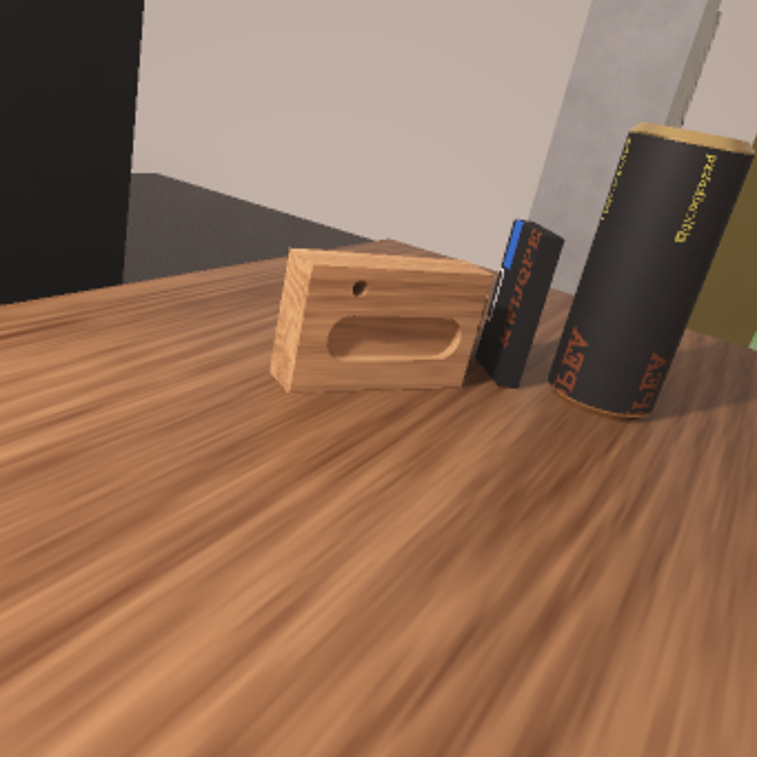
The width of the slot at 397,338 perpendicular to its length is 0.02 m.
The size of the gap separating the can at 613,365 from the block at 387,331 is 0.05 m.
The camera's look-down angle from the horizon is 21°.
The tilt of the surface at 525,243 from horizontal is 89°.
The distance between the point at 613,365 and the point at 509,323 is 0.05 m.
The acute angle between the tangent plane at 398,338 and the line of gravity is 0°.
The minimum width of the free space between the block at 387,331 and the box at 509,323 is 0.02 m.
